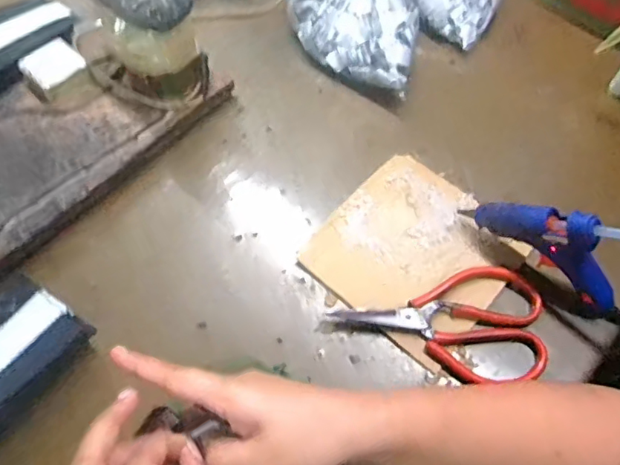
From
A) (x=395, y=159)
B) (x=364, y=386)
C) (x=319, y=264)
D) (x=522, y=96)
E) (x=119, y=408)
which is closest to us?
(x=119, y=408)

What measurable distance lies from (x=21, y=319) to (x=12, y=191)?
0.128 m

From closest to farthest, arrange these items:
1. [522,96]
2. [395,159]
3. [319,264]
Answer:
[319,264]
[395,159]
[522,96]

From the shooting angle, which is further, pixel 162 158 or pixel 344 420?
pixel 162 158

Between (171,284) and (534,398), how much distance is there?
1.009 ft

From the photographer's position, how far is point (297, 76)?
593mm

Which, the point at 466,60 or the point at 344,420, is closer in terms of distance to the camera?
the point at 344,420

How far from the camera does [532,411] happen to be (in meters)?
0.357

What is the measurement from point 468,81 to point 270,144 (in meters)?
0.231

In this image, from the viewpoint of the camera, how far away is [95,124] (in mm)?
522

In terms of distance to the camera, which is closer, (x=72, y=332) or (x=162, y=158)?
(x=72, y=332)

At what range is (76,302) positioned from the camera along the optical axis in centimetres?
45.6

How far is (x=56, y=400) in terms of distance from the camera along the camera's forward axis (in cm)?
42.8

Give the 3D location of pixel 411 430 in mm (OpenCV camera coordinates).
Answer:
(60, 116, 313)

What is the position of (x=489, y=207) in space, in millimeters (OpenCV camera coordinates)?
(152, -21, 445)

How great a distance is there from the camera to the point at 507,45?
23.77 inches

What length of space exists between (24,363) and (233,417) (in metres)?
0.200

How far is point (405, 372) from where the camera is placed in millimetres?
432

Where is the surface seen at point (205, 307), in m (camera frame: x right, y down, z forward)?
(-0.089, 0.064, 0.469)

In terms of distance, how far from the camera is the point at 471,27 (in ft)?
1.918

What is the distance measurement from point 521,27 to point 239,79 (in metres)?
0.330

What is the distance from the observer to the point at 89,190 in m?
0.493

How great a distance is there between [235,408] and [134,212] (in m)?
0.260
